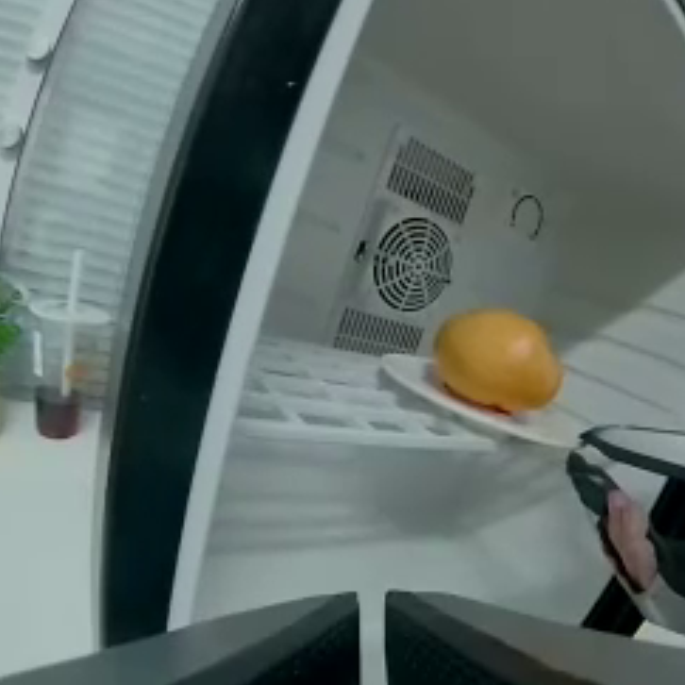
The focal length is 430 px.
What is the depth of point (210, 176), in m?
0.08
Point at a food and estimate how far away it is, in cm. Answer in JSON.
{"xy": [491, 358], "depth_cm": 25.7}
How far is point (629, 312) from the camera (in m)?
0.37
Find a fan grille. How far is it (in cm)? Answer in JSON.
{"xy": [411, 267], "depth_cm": 36.3}
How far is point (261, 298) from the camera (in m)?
0.10
